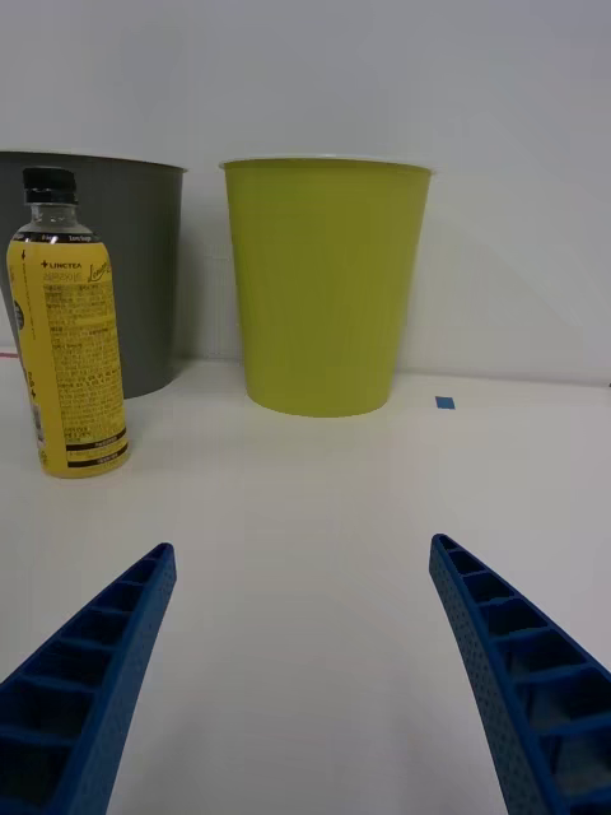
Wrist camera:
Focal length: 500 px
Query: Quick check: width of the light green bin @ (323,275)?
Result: 6.5 in
